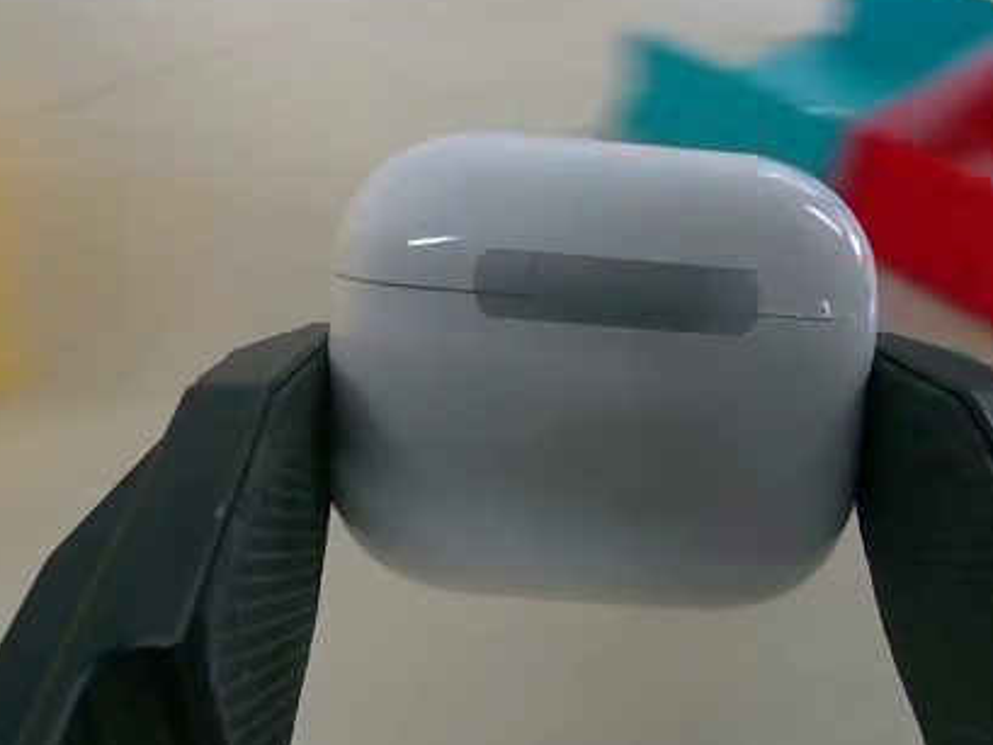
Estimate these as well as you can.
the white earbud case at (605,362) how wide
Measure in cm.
About 4.8 cm.
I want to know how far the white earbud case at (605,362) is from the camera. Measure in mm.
About 85 mm.
